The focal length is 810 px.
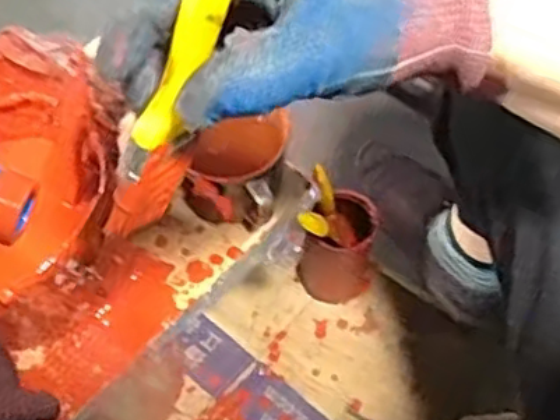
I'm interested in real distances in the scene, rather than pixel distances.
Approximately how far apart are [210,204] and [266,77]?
1.132 feet

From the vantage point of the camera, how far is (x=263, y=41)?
0.953 feet

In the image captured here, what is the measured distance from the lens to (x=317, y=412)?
81.1 cm

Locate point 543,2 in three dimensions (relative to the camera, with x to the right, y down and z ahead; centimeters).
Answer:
(10.6, -8.4, 33.7)

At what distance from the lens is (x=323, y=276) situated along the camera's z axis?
888 mm

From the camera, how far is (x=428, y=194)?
89.1 centimetres

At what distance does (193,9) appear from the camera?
0.910 feet

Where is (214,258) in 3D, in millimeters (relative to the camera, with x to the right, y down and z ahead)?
(-53, 39, 642)

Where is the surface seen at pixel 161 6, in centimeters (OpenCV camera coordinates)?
(-4.1, -7.0, 28.1)

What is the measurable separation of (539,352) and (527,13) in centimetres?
24.7

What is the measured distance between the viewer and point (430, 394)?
0.819 metres

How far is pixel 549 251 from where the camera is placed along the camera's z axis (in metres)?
0.485

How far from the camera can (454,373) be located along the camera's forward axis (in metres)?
0.826

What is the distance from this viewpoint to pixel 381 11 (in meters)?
0.296
